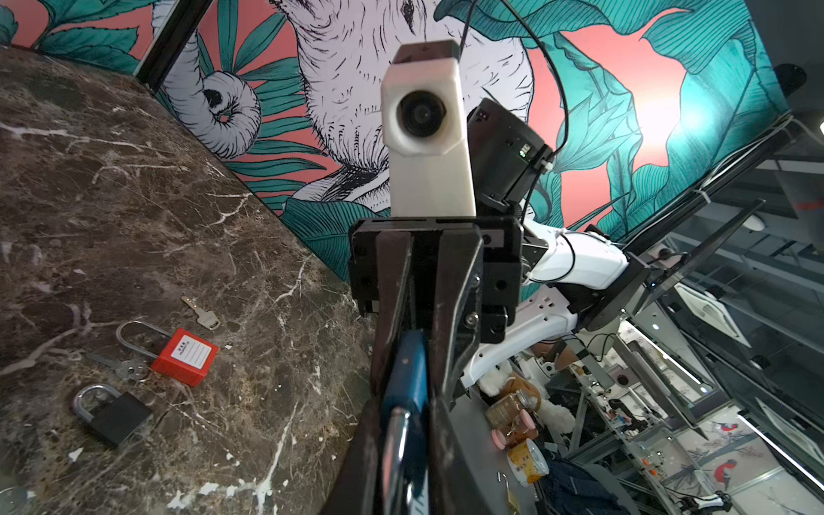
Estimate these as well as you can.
1. Which side of the blue padlock at (413, 365) needs a block so the red padlock at (185, 357) can't slide sideways into it, right or left, from the camera's view?
left
2. Suppose the blue padlock at (413, 365) got nudged directly away from the black padlock at (112, 417). Would it move to the right or left in the image?
right
3. If a laser pointer held at the red padlock at (185, 357) put its dot on the silver shackle at (398, 449), in which direction across the image was it shining, right or left?
right
4. If depth is the z coordinate along the optical axis, pointing away from the lens, is the depth of the silver shackle at (398, 449) higher than that of the black padlock at (112, 417)?
no
5. Suppose two grippers wait at opposite side edges of the image. Which one, right or left, has the shorter reach to the black padlock at (112, 417)?
left
